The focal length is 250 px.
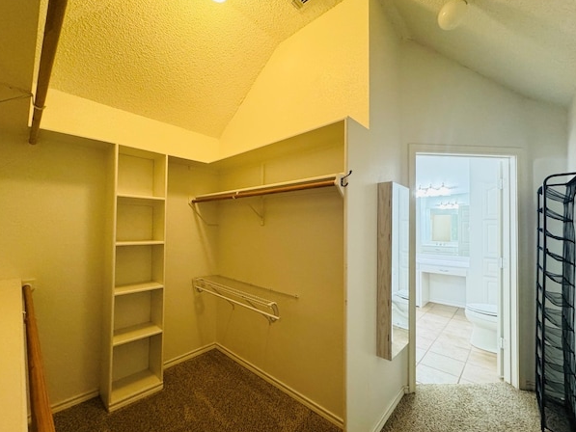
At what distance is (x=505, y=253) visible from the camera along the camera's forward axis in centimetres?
221

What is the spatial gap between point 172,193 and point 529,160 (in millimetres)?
3219

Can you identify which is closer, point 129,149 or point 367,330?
point 367,330

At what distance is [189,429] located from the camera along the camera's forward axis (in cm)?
166

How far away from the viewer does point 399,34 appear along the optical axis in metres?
2.14

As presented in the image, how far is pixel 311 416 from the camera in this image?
5.90ft

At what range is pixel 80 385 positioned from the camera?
1.93 meters

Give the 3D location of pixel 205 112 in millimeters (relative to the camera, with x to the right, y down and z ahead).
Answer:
(-829, -1042, 2534)

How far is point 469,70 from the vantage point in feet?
7.09

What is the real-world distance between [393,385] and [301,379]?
71cm

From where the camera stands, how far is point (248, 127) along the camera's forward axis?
8.33 feet

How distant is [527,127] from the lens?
2.11 meters

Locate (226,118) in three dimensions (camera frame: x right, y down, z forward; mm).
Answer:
(-662, -1044, 2688)

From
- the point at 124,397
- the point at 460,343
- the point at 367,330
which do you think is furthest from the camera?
the point at 460,343

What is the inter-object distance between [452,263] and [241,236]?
360cm

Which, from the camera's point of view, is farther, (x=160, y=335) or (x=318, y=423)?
(x=160, y=335)

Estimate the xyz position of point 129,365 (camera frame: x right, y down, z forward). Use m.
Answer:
(-1.38, 1.31, 2.14)

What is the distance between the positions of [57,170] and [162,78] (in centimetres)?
109

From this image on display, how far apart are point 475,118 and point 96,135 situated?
3169mm

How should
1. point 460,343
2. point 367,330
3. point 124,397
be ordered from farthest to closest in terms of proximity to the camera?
point 460,343 > point 124,397 > point 367,330

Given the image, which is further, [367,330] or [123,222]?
[123,222]

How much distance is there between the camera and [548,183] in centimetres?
203

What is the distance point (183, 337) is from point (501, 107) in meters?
3.62
